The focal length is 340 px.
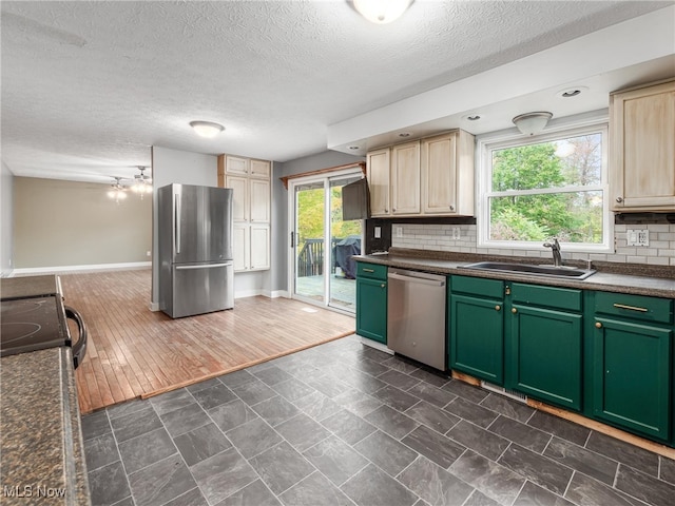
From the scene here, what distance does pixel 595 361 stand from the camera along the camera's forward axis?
6.80ft

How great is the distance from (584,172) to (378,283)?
1.98 m

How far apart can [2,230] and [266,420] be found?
7.24 metres

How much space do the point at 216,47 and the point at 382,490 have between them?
9.15ft

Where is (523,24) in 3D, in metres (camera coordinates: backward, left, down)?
(-2.01, -1.10, -1.35)

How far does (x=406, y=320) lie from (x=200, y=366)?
6.24 feet

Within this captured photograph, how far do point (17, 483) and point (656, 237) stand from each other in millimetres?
3250

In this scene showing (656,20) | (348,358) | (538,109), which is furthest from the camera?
(348,358)

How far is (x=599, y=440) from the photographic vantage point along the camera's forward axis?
203 centimetres

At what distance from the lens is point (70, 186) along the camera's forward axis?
28.6 feet

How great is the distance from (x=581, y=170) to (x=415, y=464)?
2.60 meters

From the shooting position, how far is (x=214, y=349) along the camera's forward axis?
11.4 feet

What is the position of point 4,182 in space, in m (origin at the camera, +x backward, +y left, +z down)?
(-6.39, 6.26, -1.32)

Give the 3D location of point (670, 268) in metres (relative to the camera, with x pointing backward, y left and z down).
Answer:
(-2.27, -2.23, 0.10)

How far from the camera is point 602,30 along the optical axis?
6.65ft

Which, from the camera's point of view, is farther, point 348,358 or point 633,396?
point 348,358

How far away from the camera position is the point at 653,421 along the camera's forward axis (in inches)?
74.5

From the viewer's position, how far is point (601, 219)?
2676mm

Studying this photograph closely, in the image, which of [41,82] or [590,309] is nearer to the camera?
[590,309]

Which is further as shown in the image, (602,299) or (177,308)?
(177,308)

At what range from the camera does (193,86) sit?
2.86 meters

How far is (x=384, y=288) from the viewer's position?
11.0ft

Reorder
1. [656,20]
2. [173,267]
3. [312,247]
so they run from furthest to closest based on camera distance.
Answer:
1. [312,247]
2. [173,267]
3. [656,20]
